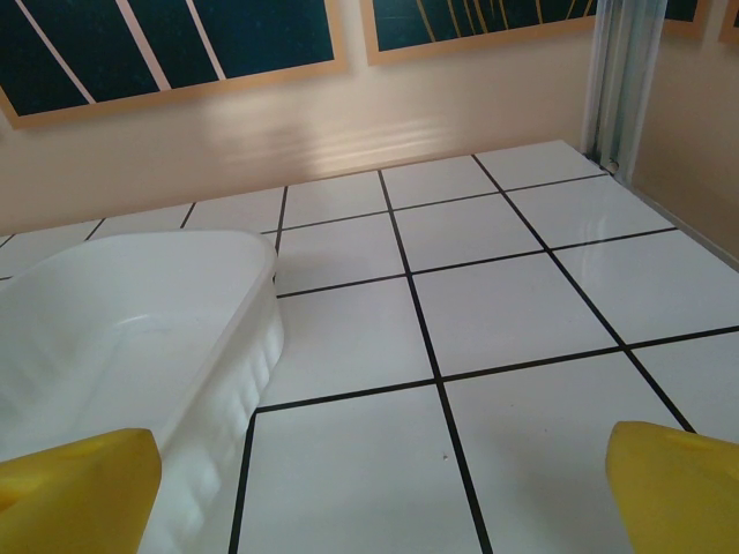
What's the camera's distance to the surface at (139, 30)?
I'd say 40.3 cm.
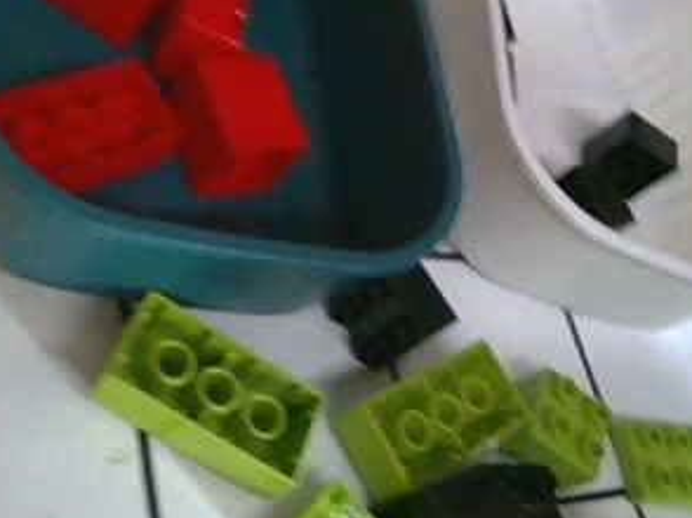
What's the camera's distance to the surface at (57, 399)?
I'd say 26.7 cm.
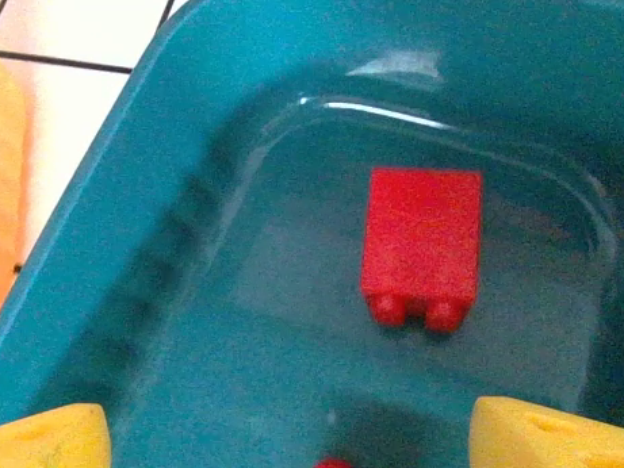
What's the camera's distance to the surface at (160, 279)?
I'd say 18.5 cm.
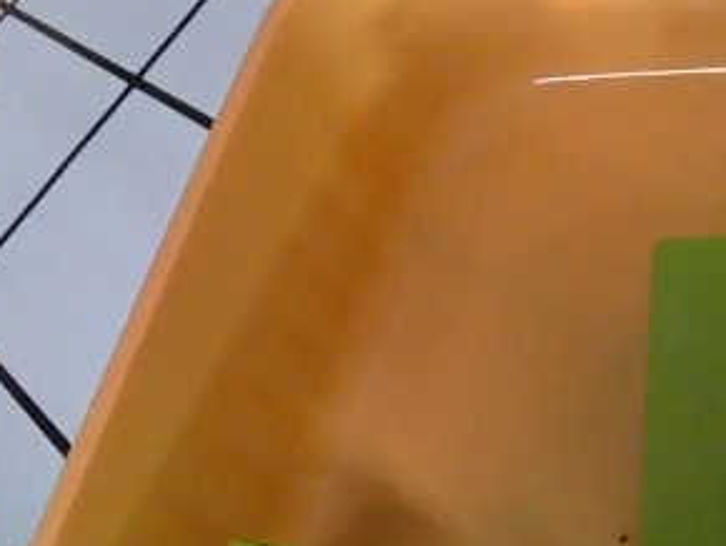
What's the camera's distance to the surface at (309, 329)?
I'd say 22.3 cm.
